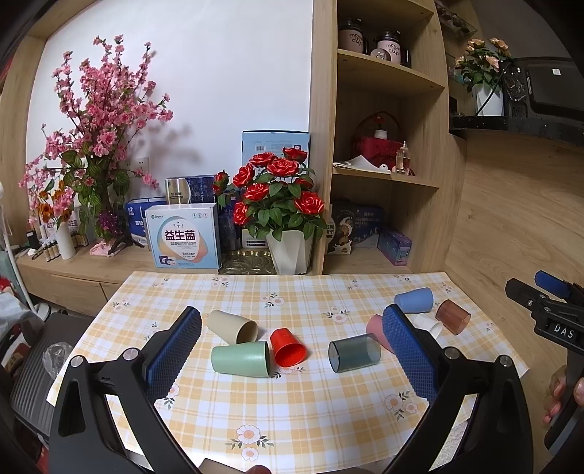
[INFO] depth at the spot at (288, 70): 78.7 centimetres
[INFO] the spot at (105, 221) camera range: 83.8 centimetres
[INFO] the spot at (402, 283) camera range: 71.6 centimetres
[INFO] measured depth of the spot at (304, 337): 49.0 centimetres
